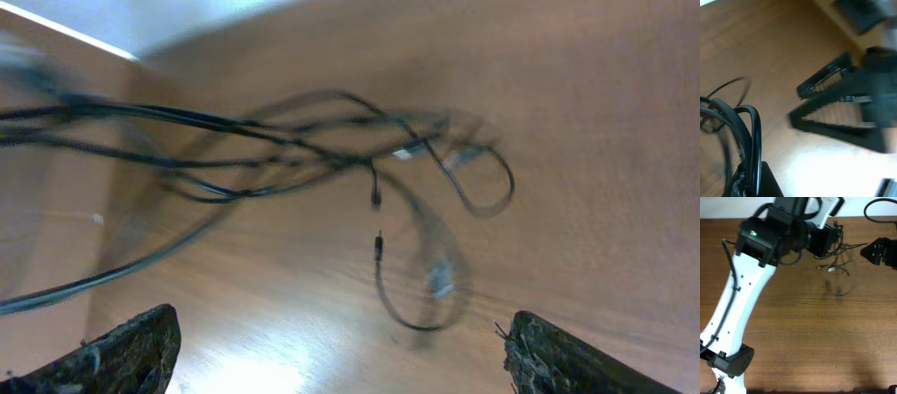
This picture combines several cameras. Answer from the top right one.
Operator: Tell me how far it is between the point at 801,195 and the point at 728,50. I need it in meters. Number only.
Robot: 0.423
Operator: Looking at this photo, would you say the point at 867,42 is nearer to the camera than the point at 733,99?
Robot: no
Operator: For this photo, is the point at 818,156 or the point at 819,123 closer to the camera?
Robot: point at 819,123
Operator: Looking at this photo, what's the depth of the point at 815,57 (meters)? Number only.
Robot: 0.711
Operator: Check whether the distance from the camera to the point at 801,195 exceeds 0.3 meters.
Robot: yes
